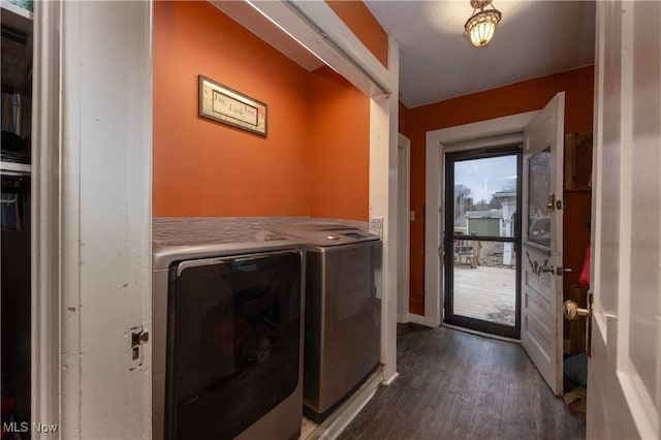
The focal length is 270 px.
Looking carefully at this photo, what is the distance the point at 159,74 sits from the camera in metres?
1.42

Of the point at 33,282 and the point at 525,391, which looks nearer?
the point at 33,282

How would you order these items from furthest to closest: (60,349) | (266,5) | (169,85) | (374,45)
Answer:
(374,45), (169,85), (266,5), (60,349)

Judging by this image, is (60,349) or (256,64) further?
(256,64)

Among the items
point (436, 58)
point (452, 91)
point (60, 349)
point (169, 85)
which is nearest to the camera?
point (60, 349)

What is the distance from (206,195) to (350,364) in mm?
1363

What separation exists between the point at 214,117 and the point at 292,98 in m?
0.85

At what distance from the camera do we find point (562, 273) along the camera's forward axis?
1817mm

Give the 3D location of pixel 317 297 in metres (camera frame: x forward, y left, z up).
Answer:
(1.43, 0.07, -0.42)

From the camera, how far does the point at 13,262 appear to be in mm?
605

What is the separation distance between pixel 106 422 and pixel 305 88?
2.49 metres

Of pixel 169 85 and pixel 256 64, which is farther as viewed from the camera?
pixel 256 64

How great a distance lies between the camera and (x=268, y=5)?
1095 millimetres

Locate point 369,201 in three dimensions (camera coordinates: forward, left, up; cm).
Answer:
(201, -29, 14)

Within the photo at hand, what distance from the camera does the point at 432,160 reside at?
3029 mm

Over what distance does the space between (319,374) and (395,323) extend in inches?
32.7

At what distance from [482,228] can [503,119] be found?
3.77ft

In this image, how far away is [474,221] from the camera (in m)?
3.01

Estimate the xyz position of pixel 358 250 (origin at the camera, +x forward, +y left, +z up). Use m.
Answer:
(1.67, -0.18, -0.19)

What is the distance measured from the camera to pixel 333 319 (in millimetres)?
1481

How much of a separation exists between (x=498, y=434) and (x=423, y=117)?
2915 mm

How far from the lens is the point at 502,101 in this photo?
2.64m

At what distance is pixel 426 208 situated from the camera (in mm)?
3074
